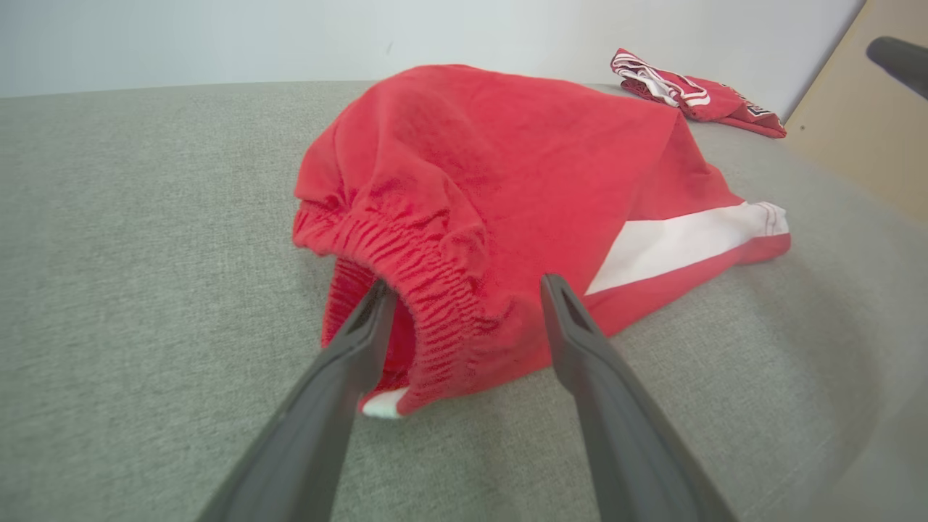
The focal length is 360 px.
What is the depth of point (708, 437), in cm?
15.4
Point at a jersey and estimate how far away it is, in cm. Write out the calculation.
Location: (696, 90)
Edges: (610, 67), (784, 129)
Size in pixels = √((784 − 610)² + (129 − 67)²) = 185 px
Actual size ≈ 25.4 cm
Depth = focal length × actual size ÷ size in pixels = 360 × 25.4 ÷ 185 = 49.4 cm
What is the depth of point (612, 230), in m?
0.188
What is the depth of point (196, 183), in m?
0.193
